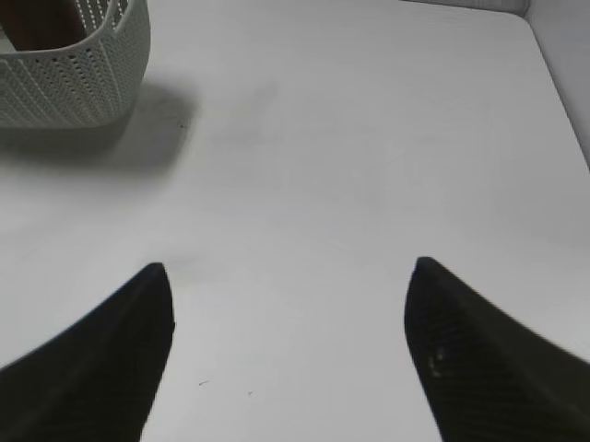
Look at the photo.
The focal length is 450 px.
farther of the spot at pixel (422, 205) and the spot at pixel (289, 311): the spot at pixel (422, 205)
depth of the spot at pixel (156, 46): 55.9 cm
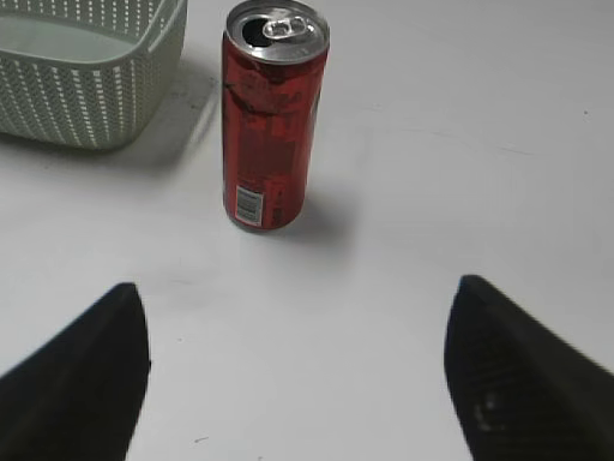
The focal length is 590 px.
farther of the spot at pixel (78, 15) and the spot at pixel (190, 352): the spot at pixel (78, 15)
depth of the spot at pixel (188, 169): 43.1 cm
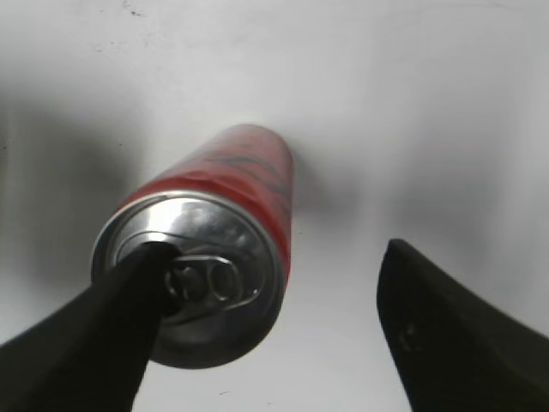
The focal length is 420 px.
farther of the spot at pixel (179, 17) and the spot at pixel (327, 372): the spot at pixel (327, 372)
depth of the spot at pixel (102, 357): 8.1 cm
